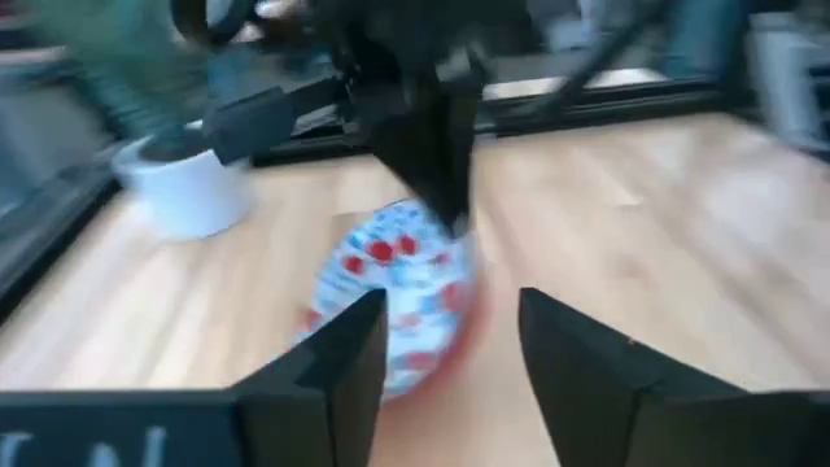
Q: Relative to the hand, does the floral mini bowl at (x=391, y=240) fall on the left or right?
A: The floral mini bowl? left.
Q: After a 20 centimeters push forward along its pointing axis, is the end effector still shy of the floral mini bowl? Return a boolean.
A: false
